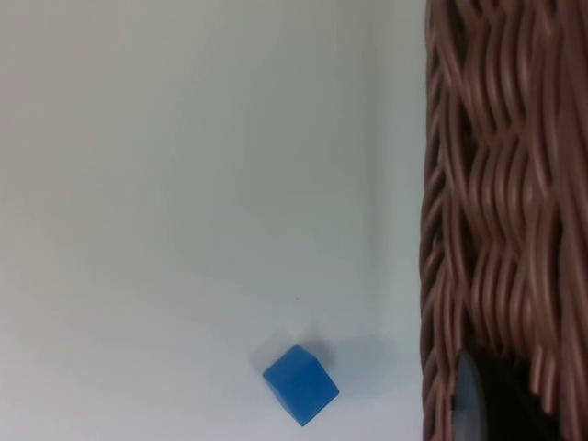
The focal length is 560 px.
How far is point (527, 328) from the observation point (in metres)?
0.098

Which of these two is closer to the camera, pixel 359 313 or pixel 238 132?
pixel 238 132

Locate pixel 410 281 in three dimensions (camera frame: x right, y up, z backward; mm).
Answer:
(76, -34, -380)

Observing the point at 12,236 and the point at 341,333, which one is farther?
the point at 341,333

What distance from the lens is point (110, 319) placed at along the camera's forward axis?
0.309 meters

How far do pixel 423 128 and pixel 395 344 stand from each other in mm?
146

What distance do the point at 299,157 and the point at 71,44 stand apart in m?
0.139

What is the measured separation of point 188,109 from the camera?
1.049 ft

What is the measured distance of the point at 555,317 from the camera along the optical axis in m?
0.090

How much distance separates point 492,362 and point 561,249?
2.5 centimetres

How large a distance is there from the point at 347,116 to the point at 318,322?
133mm

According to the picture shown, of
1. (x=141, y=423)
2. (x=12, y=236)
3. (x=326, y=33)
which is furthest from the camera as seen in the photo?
(x=326, y=33)

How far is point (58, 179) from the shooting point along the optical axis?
29.6cm

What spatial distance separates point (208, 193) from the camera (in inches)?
12.84

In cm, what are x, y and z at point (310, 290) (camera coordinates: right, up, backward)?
(0.8, -3.8, -35.4)

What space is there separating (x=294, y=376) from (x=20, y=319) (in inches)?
5.93

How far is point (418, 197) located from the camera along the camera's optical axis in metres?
0.379

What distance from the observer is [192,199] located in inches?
12.71

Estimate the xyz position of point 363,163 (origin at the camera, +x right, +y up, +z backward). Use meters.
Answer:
(0.042, 0.044, -0.364)

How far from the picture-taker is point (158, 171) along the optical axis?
31.5 cm

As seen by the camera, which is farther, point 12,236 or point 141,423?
point 141,423

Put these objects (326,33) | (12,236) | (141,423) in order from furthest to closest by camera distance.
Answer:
1. (326,33)
2. (141,423)
3. (12,236)

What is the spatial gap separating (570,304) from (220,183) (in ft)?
0.847
